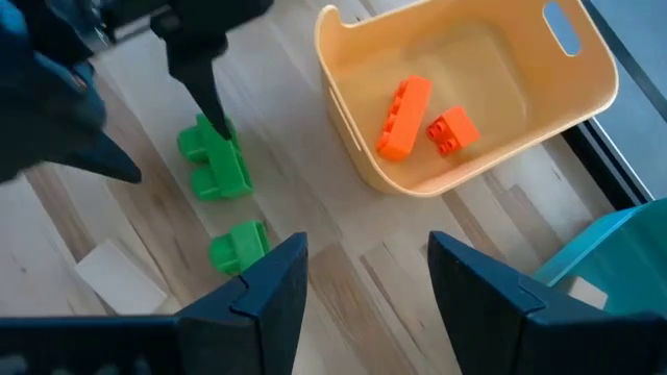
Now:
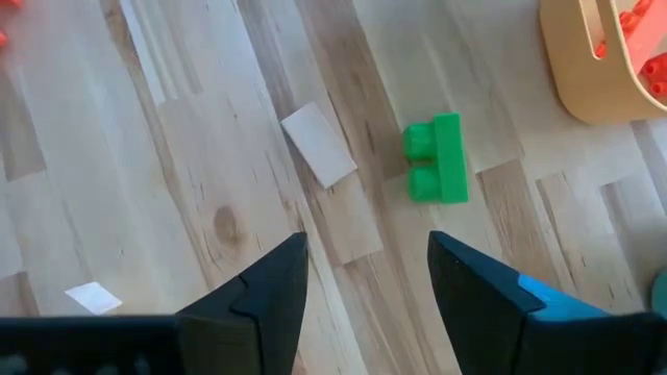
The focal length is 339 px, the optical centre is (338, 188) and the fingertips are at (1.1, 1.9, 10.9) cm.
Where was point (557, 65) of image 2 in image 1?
[348, 148]
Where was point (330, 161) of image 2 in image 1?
[137, 297]
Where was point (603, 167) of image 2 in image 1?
[419, 227]
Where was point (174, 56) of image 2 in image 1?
out of view
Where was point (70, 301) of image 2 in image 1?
out of view
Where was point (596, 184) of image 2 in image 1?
[416, 247]
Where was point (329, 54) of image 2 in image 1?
[126, 182]
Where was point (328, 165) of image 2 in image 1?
[133, 300]
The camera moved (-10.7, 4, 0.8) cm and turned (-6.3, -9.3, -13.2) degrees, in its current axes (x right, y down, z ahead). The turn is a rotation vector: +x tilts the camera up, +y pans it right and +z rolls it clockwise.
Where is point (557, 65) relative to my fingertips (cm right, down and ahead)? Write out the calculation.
Match in image 1: (348, 148)
Lens distortion: small
With the camera's turn undone = (348, 148) rotated by (6.3, 9.3, 13.2) degrees = (418, 119)
Parallax in x = 418 - 557 = -139 px
Pixels from centre = 418 - 338 = 80 px
Depth = (focal length * move right - pixels from centre * move ahead) / parallax = (339 * (-10.7) - 80 * 0.8) / (-139) = (-3627.3 - 64) / (-139) = -3691.3 / (-139) = 26.6 cm
Right of the camera: about 17.4 cm
Down from the camera: about -9.8 cm
From the fingertips = (right, down, depth) - fingertips = (17.4, -9.8, 26.6) - (1.1, 1.9, 10.9) = (16.3, -11.7, 15.7) cm
Between the fingers? no
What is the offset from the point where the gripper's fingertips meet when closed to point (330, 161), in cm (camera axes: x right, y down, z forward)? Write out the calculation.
Match in image 1: (137, 297)
Lens distortion: small
With the camera's turn undone = (137, 297) rotated by (6.3, 9.3, 13.2) degrees = (195, 213)
Parallax in x = 195 - 330 = -135 px
Pixels from centre = 195 - 338 = -143 px
Depth = (focal length * move right - pixels from centre * move ahead) / parallax = (339 * (-10.7) - (-143) * 0.8) / (-135) = (-3627.3 - (-114.4)) / (-135) = -3512.9 / (-135) = 26.0 cm
Right of the camera = (x - centre x) * depth / focal length = (330 - 338) * 26.0 / 339 = -0.6 cm
Down from the camera = (y - centre y) * depth / focal length = (161 - 188) * 26.0 / 339 = -2.1 cm
From the fingertips = (right, down, depth) - fingertips = (-0.6, -2.1, 26.0) - (1.1, 1.9, 10.9) = (-1.7, -4.0, 15.1) cm
Between the fingers? no
